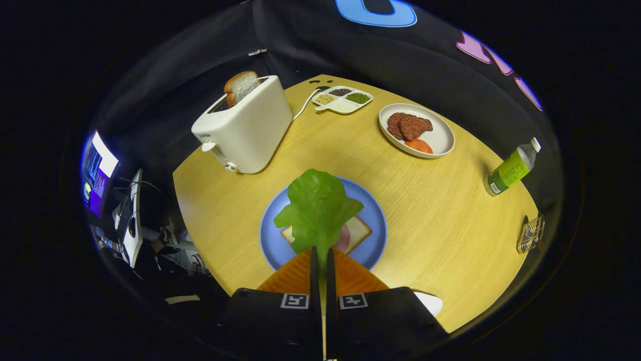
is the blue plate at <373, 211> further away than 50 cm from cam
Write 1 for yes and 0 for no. 0
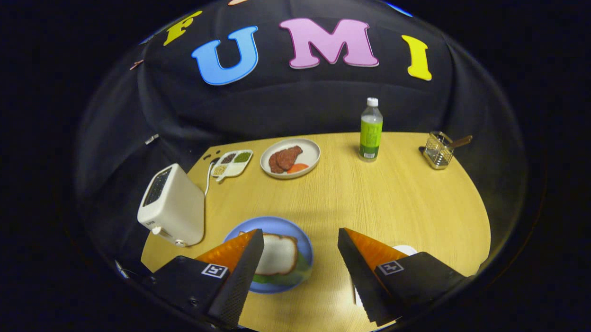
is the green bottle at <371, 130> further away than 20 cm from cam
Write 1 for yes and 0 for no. 1
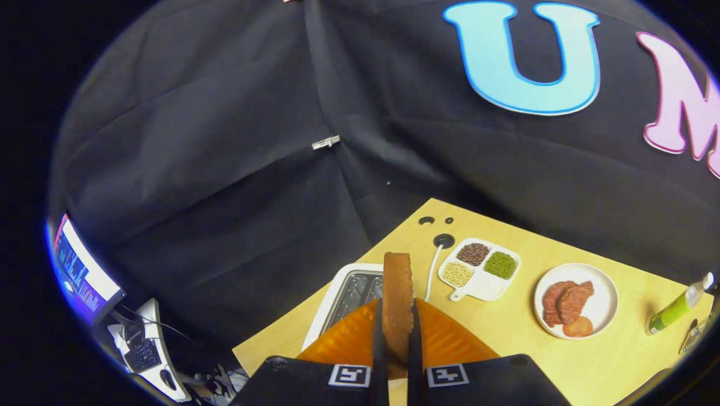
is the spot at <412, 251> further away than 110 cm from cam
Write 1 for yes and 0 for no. 0
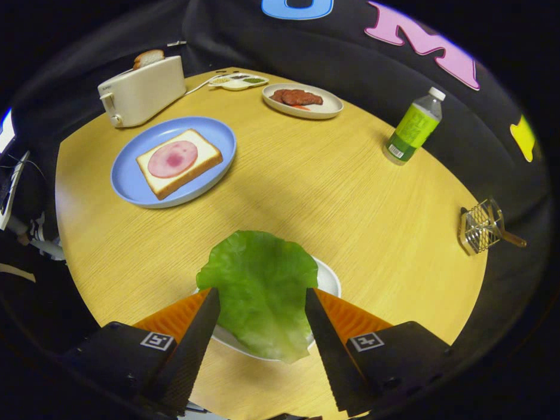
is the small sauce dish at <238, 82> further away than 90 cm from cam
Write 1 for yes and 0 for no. 0
